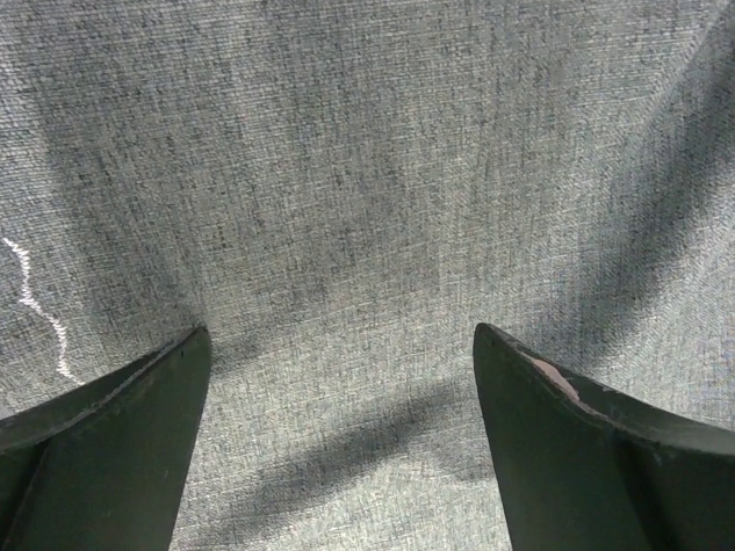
Prompt: What distance is the cloth seen at (328, 174) from the robot's fingertips?
Response: approx. 47 millimeters

